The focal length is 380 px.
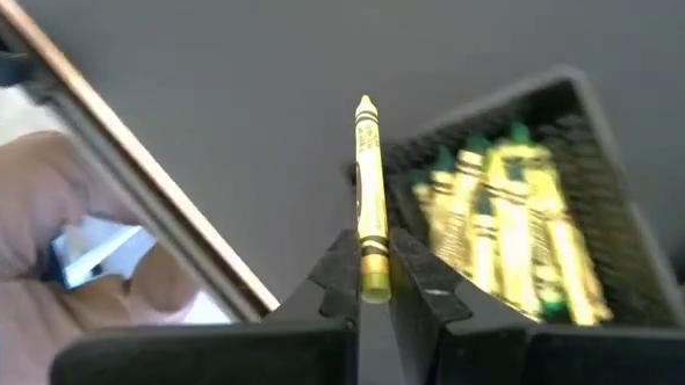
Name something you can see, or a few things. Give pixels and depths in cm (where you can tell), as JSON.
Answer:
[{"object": "yellow crayon", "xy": [368, 187], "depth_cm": 12.3}, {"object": "black mesh basket", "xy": [517, 211]}]

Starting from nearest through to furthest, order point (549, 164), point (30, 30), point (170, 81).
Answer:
point (549, 164) → point (170, 81) → point (30, 30)

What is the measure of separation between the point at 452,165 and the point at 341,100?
8.1 centimetres

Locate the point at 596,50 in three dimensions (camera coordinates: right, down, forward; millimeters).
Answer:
(136, -76, 200)

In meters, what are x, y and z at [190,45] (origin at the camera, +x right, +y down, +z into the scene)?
(-0.107, -0.103, 0.265)

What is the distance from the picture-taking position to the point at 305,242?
0.829 ft

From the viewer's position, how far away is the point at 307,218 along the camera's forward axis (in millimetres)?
251

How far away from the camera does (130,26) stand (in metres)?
0.276

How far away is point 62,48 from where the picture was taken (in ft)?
0.964

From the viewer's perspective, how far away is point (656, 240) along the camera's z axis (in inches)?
7.83

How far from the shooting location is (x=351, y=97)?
9.36 inches

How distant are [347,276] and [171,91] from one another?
0.248m

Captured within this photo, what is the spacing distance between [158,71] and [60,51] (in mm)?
93

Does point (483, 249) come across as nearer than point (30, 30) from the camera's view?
Yes

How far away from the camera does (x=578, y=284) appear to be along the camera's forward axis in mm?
184

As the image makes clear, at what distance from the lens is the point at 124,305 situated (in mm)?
675

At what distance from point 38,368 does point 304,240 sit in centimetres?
65.9

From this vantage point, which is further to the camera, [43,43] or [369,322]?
[43,43]
